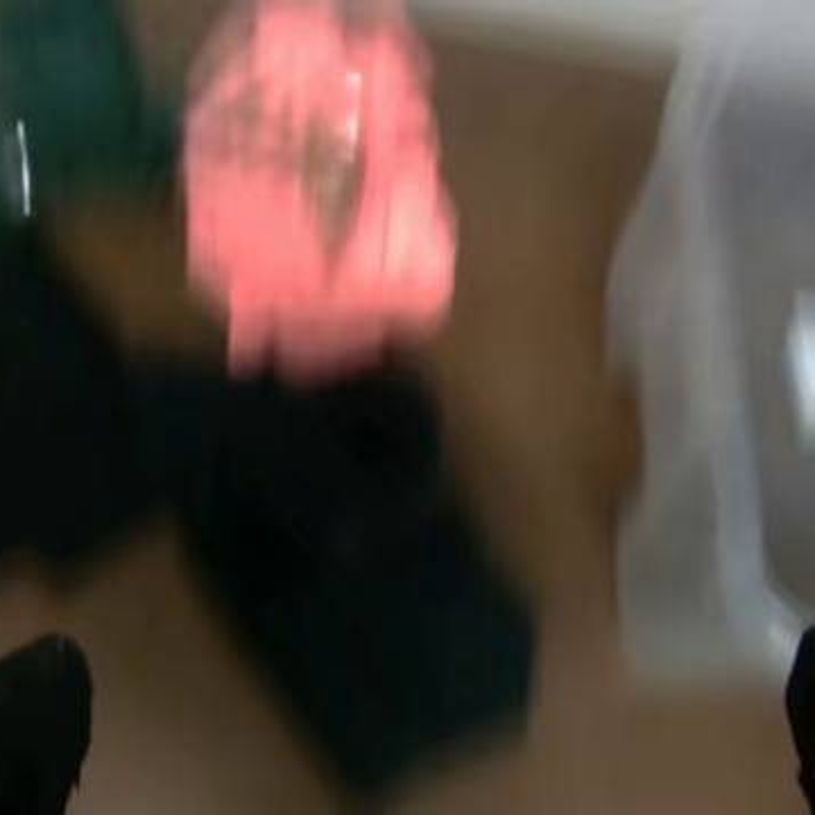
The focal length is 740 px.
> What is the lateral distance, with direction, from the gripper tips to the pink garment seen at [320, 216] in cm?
5.0 cm left
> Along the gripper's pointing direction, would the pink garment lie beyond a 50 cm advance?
no
